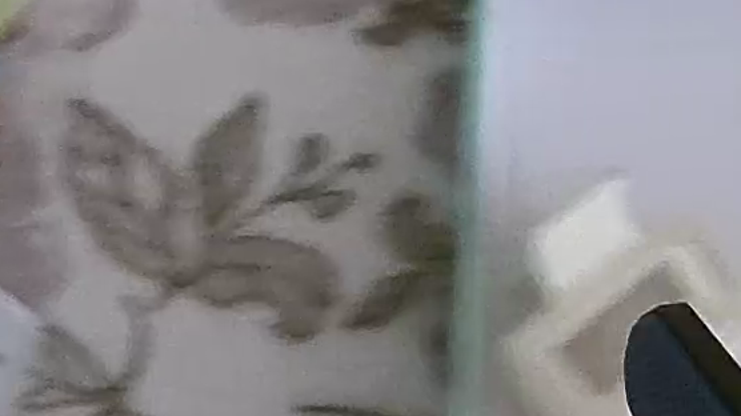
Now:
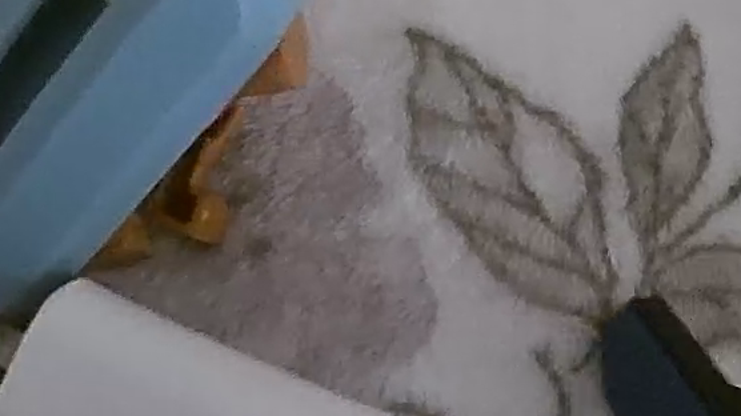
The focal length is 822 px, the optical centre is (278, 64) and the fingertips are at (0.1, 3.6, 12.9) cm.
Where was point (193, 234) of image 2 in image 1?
out of view
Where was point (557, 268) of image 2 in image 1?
[145, 246]
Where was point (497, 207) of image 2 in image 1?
[112, 207]
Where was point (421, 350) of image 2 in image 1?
[59, 293]
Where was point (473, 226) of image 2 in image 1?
[97, 218]
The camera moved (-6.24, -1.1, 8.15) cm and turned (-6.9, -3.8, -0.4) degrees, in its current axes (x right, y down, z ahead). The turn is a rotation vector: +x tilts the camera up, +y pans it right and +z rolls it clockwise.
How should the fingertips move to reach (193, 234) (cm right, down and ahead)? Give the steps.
In image 1: out of view, so can't triangulate
Depth ≈ 12.4 cm
Right of the camera = (x - centre x) * depth / focal length = (193 - 278) * 12.4 / 822 = -1.3 cm
Down from the camera = (y - centre y) * depth / focal length = (234 - 64) * 12.4 / 822 = 2.6 cm
Offset = (right, down, depth) - fingertips = (-1.3, 2.6, 12.4) - (0.1, 3.6, 12.9) = (-1.4, -1.0, -0.5) cm
Would the fingertips close on that exact spot? maybe
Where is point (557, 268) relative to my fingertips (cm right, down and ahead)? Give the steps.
In image 1: (145, 246)
Lens distortion: noticeable, but triangulation still works here
Without the rotation = (145, 246) rotated by (6.9, 3.8, 0.4) degrees = (202, 143)
Parallax in x = 202 - 557 = -355 px
Pixels from centre = 202 - 278 = -76 px
Depth = (focal length * move right - pixels from centre * move ahead) / parallax = (822 * (-6.24) - (-76) * 8.15) / (-355) = (-5129.28 - (-619.4)) / (-355) = -4509.88 / (-355) = 12.7 cm
Right of the camera ≈ 4.6 cm
Down from the camera ≈ 3.4 cm
Offset = (right, down, depth) - fingertips = (4.6, 3.4, 12.7) - (0.1, 3.6, 12.9) = (4.5, -0.2, -0.2) cm
Would the fingertips close on that exact spot? maybe
